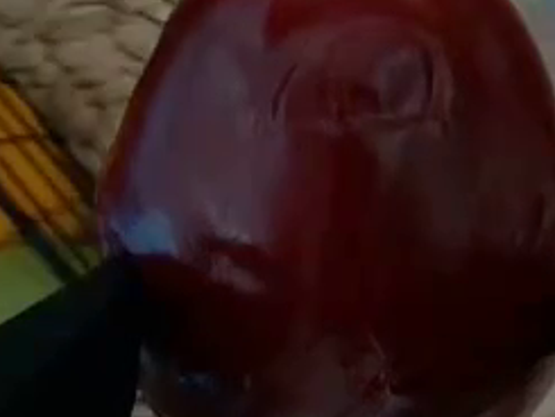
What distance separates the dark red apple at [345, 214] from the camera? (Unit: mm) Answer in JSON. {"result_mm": 88}
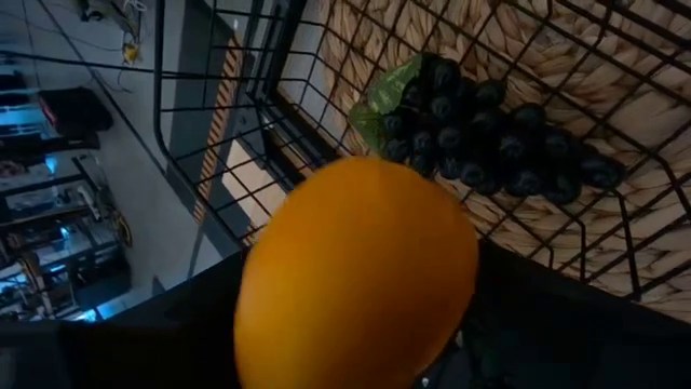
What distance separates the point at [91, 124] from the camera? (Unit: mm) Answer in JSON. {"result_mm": 2953}
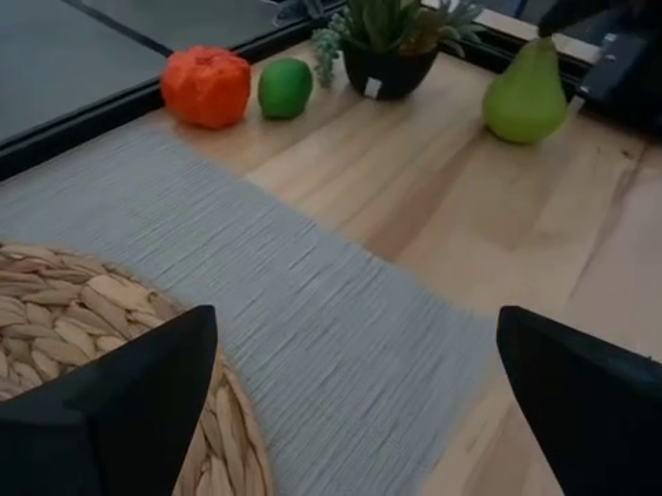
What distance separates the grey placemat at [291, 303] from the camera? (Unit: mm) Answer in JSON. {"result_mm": 290}
